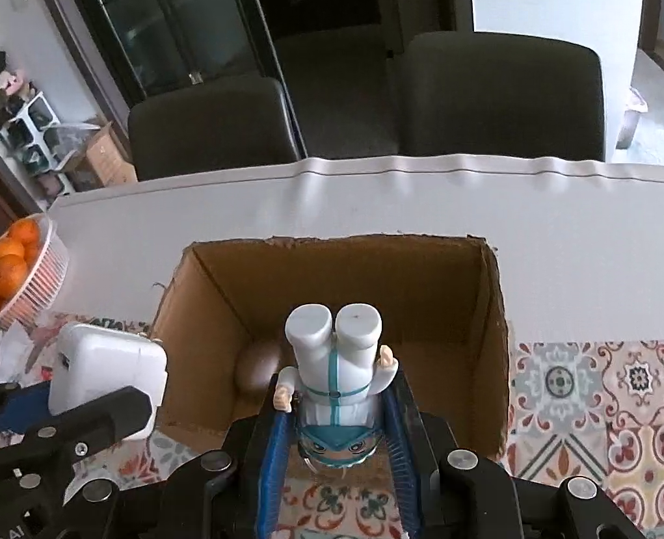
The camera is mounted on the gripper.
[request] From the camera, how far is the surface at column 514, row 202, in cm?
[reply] Maybe 47.6 cm.
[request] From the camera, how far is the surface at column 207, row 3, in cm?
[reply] Maybe 124.1 cm.
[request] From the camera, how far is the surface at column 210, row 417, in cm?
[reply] Maybe 33.2 cm.
